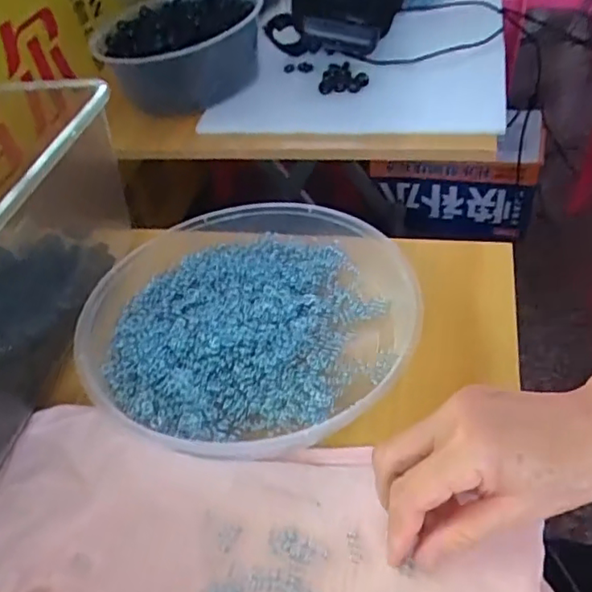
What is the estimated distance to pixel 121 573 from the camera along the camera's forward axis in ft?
1.028

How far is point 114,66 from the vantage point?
73.9 cm

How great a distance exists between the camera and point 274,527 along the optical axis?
1.056 feet

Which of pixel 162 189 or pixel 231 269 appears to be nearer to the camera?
pixel 231 269

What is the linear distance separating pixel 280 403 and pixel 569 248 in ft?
3.911

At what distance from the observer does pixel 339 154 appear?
68.1 centimetres

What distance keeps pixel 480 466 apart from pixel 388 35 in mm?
670

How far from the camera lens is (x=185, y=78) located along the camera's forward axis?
755 millimetres

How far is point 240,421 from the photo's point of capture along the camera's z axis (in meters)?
0.365

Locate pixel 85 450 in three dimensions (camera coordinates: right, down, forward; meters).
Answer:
(-0.135, 0.099, 0.366)

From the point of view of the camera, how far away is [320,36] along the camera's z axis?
0.767 m

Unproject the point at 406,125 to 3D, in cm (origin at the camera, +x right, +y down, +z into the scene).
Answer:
(17.7, -27.3, 93.6)

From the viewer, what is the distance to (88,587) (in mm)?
310

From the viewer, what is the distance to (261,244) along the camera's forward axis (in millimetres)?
475

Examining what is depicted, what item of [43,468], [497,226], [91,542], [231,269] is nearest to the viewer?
[91,542]

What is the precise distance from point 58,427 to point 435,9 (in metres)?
0.759

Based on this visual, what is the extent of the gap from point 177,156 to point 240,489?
514mm

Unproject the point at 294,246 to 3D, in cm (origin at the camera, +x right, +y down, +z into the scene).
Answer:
(-0.1, -4.0, 47.4)

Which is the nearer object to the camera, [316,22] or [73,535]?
[73,535]

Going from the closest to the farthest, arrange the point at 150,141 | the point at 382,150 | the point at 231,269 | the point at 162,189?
the point at 231,269 < the point at 382,150 < the point at 150,141 < the point at 162,189

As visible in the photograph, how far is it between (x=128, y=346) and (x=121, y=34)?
589 millimetres

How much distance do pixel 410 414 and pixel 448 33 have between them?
523 millimetres

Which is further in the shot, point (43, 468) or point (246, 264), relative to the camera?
point (246, 264)
